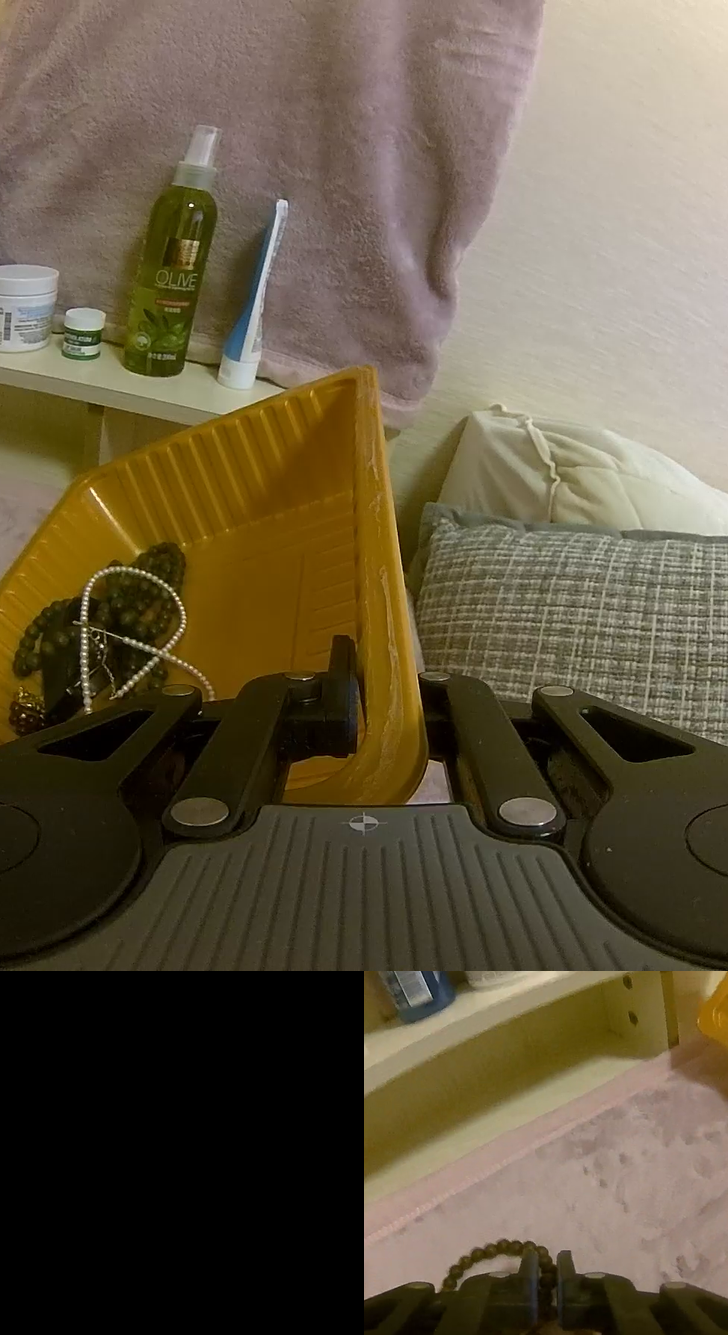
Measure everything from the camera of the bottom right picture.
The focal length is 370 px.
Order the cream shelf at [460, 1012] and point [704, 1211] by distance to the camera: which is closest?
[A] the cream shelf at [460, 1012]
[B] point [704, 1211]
B
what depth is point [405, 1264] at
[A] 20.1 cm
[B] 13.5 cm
A
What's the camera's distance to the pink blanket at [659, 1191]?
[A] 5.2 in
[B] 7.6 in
B
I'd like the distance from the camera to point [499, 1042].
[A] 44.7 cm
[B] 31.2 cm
B
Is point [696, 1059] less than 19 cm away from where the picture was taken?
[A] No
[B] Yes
A
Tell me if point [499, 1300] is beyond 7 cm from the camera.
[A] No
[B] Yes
B
